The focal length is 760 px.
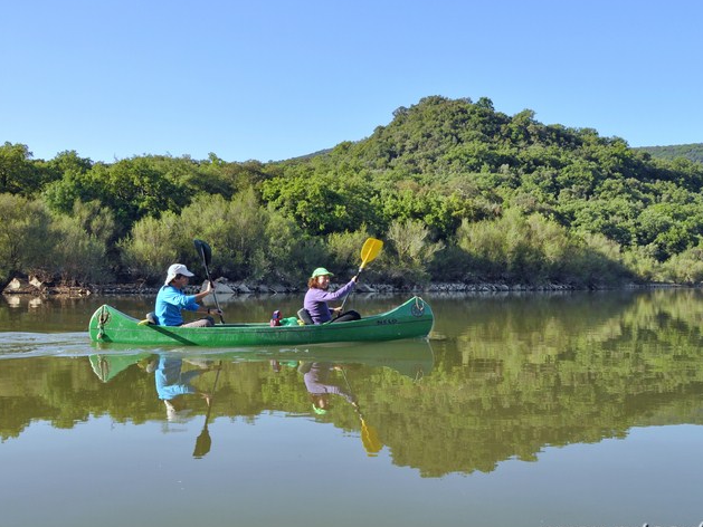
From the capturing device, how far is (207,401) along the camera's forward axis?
947 centimetres

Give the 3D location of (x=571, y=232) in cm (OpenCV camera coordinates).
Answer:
(2121, -296, 7195)

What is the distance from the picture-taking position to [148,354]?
46.0 feet

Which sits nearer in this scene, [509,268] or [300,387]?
[300,387]

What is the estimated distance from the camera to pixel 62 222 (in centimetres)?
3965

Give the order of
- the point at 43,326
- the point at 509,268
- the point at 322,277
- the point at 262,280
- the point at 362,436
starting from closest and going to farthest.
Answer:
the point at 362,436, the point at 322,277, the point at 43,326, the point at 262,280, the point at 509,268

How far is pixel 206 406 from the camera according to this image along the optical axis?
911 cm

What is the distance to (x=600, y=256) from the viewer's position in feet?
217

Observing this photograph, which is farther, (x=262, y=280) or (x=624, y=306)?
(x=262, y=280)

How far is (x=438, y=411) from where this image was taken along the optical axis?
873 cm

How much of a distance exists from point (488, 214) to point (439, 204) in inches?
261

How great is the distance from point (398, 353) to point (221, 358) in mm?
3272

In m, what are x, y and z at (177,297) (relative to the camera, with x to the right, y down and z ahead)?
(-3.19, 0.62, 14.02)

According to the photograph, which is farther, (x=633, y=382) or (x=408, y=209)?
(x=408, y=209)

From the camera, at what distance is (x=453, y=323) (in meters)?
22.9

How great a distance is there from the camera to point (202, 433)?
25.4 feet

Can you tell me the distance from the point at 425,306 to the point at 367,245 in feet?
8.55

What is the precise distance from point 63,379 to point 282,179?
4586 cm

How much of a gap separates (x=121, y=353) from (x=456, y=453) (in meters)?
8.71

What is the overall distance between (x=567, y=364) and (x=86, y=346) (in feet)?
29.3

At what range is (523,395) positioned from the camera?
9759mm

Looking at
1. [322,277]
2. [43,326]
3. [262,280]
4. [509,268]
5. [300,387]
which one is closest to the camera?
[300,387]

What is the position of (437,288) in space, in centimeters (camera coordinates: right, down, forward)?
(626, 183, 5479)
